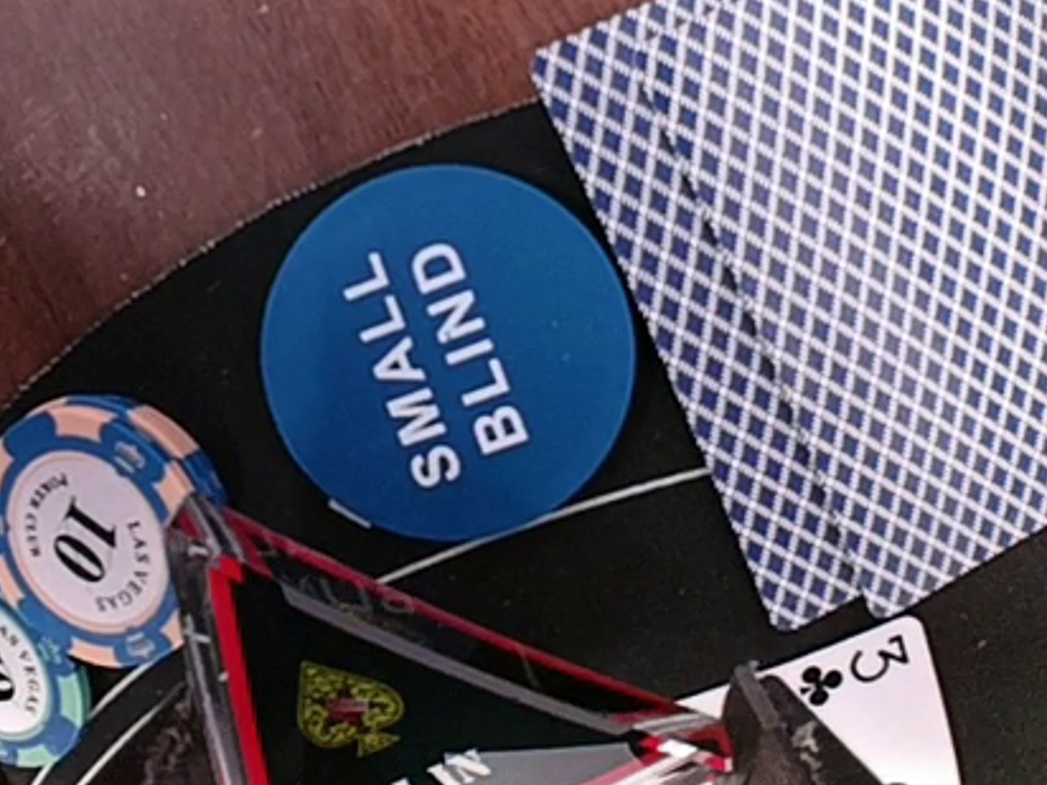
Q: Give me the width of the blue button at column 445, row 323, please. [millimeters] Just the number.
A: 48
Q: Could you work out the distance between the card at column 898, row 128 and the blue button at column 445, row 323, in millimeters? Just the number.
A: 65
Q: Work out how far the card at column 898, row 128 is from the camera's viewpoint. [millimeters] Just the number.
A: 103
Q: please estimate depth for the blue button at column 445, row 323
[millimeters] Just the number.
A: 109
